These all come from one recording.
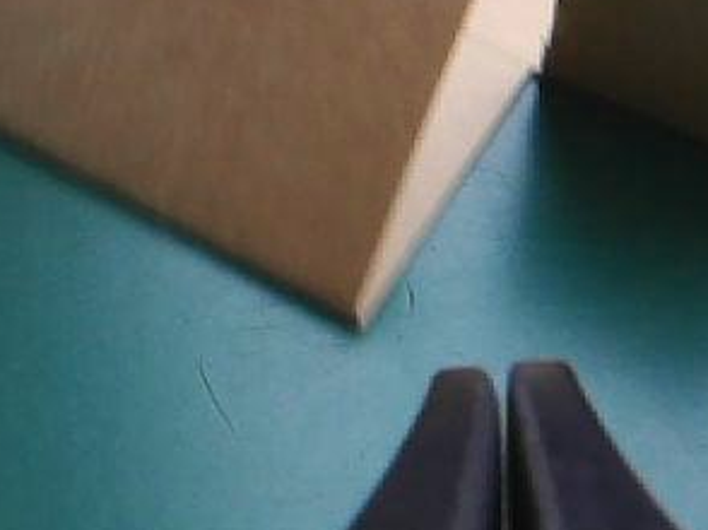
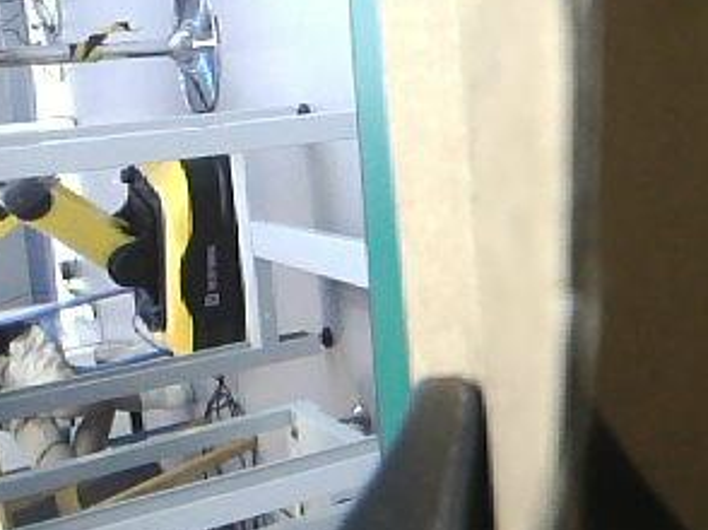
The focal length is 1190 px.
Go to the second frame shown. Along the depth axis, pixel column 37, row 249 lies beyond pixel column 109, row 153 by 2.326 m.
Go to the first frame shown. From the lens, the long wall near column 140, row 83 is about 0.316 m away.
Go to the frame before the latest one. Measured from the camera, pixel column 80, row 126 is 0.325 m away.
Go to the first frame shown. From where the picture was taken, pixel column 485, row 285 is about 0.313 m away.
